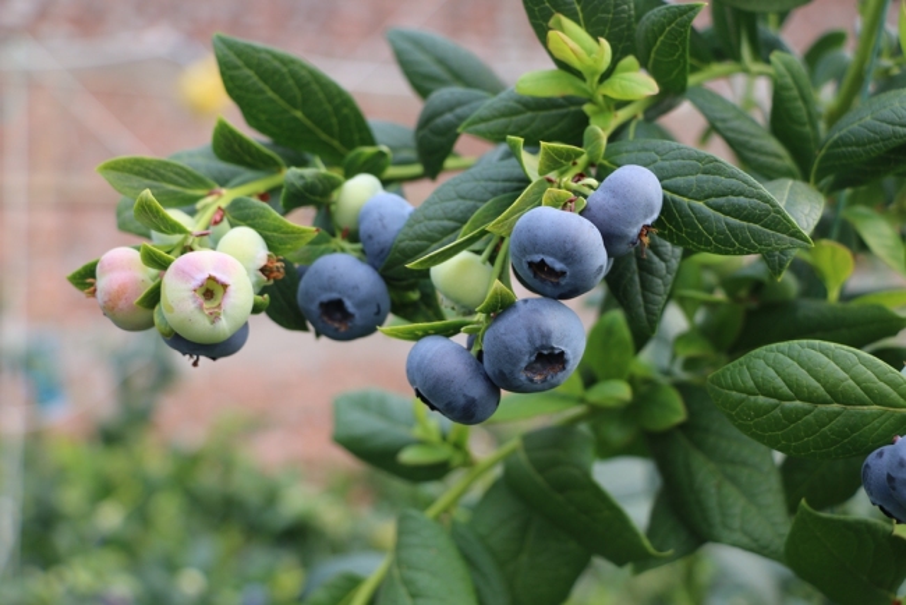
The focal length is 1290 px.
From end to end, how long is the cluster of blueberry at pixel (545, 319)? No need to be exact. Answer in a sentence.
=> My estimate is 5 cm.
